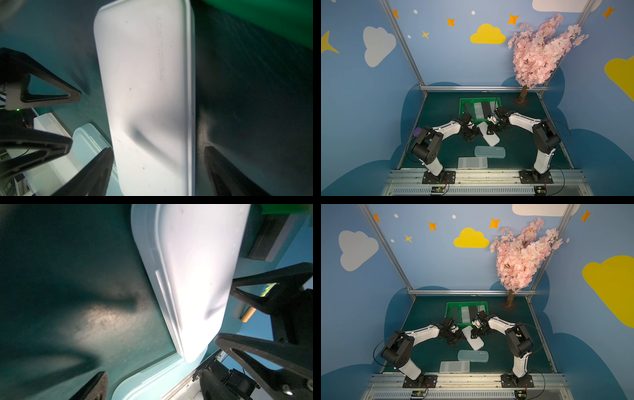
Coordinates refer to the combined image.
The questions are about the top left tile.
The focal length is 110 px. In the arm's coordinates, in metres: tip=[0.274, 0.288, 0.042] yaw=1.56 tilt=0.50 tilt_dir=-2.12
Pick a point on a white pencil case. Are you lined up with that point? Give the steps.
White pencil case: at (148, 85)
Spot straight below the gripper: (157, 155)
Error right in the image ≈ -0.008 m
Error up in the image ≈ 0.058 m
Image right, in the arm's axes = (cos(yaw), sin(yaw)) = (cos(1.56), sin(1.56)) = (0.011, 1.000)
Image up, in the arm's axes = (-sin(yaw), cos(yaw)) = (-1.000, 0.011)
Move = error right × image right + error up × image up = -0.008 × (0.011, 1.000) + 0.058 × (-1.000, 0.011) = (-0.058, -0.007) m
Goal = tip + move = (0.274, 0.288) + (-0.058, -0.007) = (0.216, 0.281) m
Length of the move = √((-0.058)² + (-0.007)²) = 0.058 m
Lined up (within 0.02 m)? 0.058 ≥ 0.02, so no
